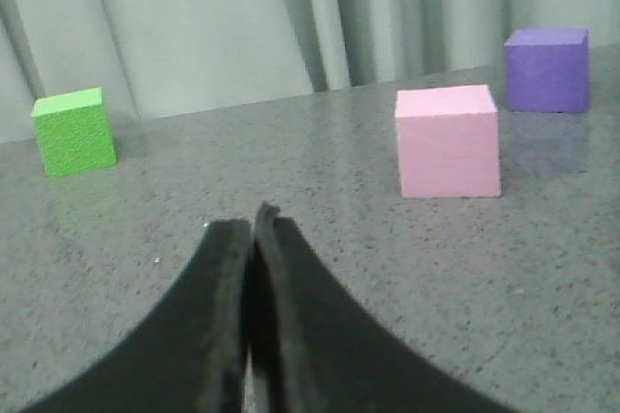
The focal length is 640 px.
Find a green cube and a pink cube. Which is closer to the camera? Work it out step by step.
Green cube: pixel (71, 124), depth ≈ 56.5 cm
Pink cube: pixel (446, 126), depth ≈ 41.6 cm
Compare the depths: 41.6 < 56.5
Answer: pink cube
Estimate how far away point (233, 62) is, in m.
0.704
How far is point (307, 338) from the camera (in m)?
0.073
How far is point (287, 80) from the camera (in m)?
0.710
